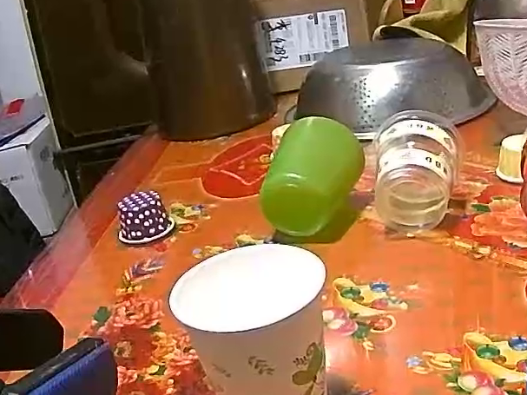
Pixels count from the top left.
If the arm swaps the places of the brown jug and the green cup, which way does the green cup travel in the image, left or right?
Answer: left
Filling the blank in 'the green cup is to the ___ of the brown jug', which word makes it false, left or right?
Answer: left
Sorting objects by depth in ascending order, with depth measured from the camera, which comes first, the green cup or the brown jug?
Answer: the green cup
Pulled directly away from the camera, would the green cup lead the way ahead of the brown jug?
Answer: no
